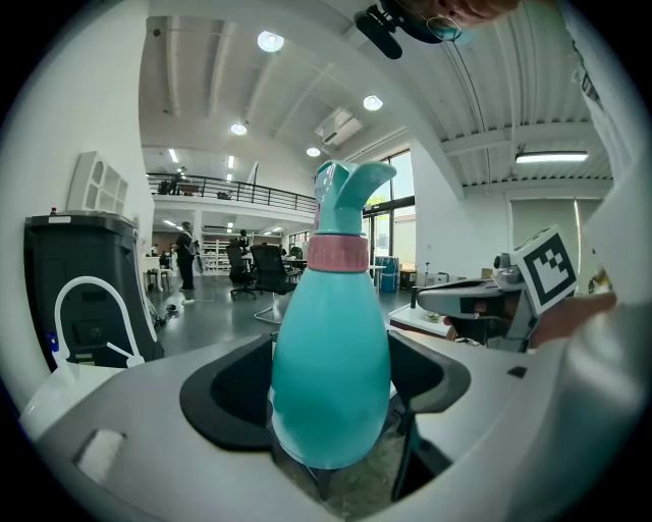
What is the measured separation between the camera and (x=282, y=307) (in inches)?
88.47

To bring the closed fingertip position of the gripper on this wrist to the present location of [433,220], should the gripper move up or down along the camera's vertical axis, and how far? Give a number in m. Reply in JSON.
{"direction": "up", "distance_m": 1.019}

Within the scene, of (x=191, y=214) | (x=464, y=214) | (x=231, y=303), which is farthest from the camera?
(x=191, y=214)

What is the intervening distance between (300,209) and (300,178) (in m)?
1.336

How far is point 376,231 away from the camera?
16.109ft

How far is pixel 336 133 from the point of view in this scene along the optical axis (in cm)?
360.5

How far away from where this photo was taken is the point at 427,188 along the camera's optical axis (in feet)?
10.816

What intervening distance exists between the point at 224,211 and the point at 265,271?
4116 mm

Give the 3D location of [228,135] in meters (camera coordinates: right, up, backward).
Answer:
(-3.217, 4.146, -3.742)

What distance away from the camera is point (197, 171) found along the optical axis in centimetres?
400.8

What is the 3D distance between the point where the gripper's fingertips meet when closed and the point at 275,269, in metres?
1.711

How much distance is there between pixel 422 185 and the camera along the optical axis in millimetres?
3396

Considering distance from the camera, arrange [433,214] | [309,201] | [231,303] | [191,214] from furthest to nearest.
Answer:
[309,201] → [191,214] → [433,214] → [231,303]

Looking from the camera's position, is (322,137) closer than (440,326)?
No

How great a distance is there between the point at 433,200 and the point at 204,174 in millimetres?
7249

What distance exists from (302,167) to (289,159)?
627 mm

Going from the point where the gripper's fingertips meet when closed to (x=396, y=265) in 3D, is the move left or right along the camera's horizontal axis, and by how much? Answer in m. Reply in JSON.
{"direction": "right", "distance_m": 1.707}

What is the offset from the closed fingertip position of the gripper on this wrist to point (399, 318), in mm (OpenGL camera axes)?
(470, -326, -794)

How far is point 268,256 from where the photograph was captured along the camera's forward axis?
1.665m

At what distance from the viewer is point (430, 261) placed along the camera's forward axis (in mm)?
3344

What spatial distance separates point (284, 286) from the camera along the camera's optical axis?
173.4 cm

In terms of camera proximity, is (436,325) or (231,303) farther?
(231,303)

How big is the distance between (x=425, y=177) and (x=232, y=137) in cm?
605.5

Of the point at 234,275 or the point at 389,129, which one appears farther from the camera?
the point at 389,129

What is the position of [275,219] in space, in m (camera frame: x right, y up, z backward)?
(-1.922, 1.544, -5.618)

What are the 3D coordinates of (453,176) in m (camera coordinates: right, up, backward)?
(2.117, 1.379, -1.923)

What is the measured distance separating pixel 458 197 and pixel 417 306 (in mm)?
3144
